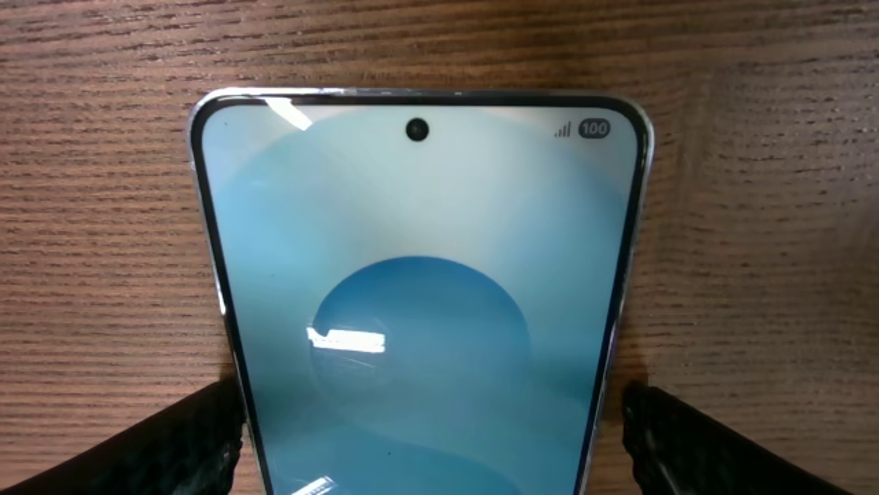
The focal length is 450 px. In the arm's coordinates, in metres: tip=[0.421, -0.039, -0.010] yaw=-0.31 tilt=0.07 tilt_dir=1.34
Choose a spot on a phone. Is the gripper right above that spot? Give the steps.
Phone: at (422, 212)
Spot straight below the gripper: (435, 406)
Error right in the image ≈ -0.003 m
Error up in the image ≈ 0.044 m
Image right, in the arm's axes = (cos(yaw), sin(yaw)) = (cos(-0.31), sin(-0.31)) = (0.952, -0.305)
Image up, in the arm's axes = (-sin(yaw), cos(yaw)) = (0.305, 0.952)
Move = error right × image right + error up × image up = -0.003 × (0.952, -0.305) + 0.044 × (0.305, 0.952) = (0.011, 0.043) m
Goal = tip + move = (0.421, -0.039) + (0.011, 0.043) = (0.432, 0.004) m
Distance to move = √(0.011² + 0.043²) = 0.044 m
Lined up (within 0.02 m)? 0.044 ≥ 0.02, so no
